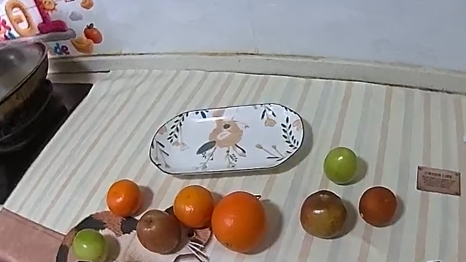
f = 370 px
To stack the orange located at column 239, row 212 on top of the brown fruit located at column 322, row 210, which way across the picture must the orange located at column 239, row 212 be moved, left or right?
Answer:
Right.
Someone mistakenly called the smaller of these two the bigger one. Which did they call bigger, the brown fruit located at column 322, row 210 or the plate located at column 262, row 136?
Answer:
The brown fruit.
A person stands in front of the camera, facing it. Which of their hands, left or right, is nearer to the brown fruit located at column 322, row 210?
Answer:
Left.
